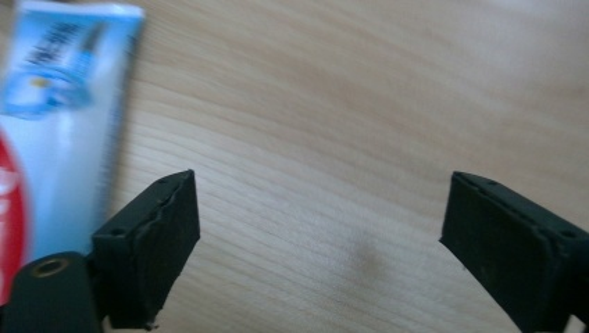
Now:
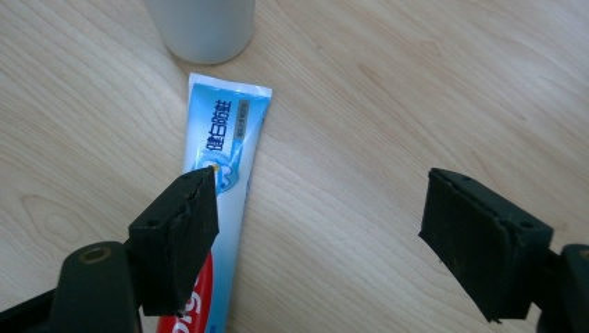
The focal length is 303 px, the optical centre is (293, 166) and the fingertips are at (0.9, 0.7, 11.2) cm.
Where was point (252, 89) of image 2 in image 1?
[112, 11]
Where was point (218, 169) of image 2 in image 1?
[49, 84]
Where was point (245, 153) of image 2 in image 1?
[99, 69]
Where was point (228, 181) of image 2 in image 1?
[70, 100]
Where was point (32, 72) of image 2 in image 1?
out of view
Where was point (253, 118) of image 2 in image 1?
[114, 35]
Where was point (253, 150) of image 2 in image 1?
[119, 71]
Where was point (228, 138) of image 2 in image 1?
[70, 52]
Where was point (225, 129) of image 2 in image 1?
[66, 45]
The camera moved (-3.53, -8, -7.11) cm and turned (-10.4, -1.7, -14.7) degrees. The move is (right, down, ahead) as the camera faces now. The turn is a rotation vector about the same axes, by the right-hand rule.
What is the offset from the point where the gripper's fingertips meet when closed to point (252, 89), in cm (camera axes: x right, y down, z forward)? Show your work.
In image 1: (112, 11)
Lens distortion: small
With the camera's turn undone = (112, 11) rotated by (10.4, 1.7, 14.7) degrees = (158, -110)
Shift in y = -110 - 89 = -199 px
Pixels from centre = -110 - 166 = -276 px
Depth = (focal length · move down - pixels from centre · move ahead) / shift = (303 · (-8) - (-276) · (-7.11)) / (-199) = (-2424 - 1962.36) / (-199) = -4386.36 / (-199) = 22.0 cm
Right of the camera = (x - centre x) · depth / focal length = (252 - 293) · 22.0 / 303 = -3.0 cm
Down from the camera = (y - centre y) · depth / focal length = (89 - 166) · 22.0 / 303 = -5.6 cm
From the fingertips = (right, down, depth) - fingertips = (-3.0, -5.6, 22.0) - (0.9, 0.7, 11.2) = (-3.9, -6.3, 10.8) cm
Between the fingers? no
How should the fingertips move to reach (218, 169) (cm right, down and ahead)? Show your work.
In image 1: (49, 84)
Lens distortion: small
With the camera's turn undone = (49, 84) rotated by (10.4, 1.7, 14.7) degrees = (80, -40)
Shift in y = -40 - 169 = -209 px
Pixels from centre = -40 - 166 = -206 px
Depth = (focal length · move down - pixels from centre · move ahead) / shift = (303 · (-8) - (-206) · (-7.11)) / (-209) = (-2424 - 1464.66) / (-209) = -3888.66 / (-209) = 18.6 cm
Right of the camera = (x - centre x) · depth / focal length = (218 - 293) · 18.6 / 303 = -4.6 cm
Down from the camera = (y - centre y) · depth / focal length = (169 - 166) · 18.6 / 303 = 0.2 cm
From the fingertips = (right, down, depth) - fingertips = (-4.6, 0.2, 18.6) - (0.9, 0.7, 11.2) = (-5.5, -0.5, 7.4) cm
Between the fingers? no
